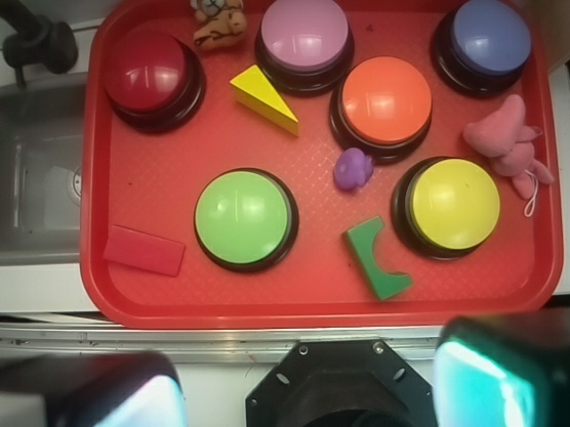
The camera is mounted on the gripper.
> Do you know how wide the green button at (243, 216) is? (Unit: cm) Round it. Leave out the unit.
8
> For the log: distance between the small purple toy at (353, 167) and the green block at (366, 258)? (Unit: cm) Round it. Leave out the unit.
7
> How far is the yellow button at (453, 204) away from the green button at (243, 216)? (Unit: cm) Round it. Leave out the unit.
16
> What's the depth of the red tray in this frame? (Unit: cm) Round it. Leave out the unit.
28
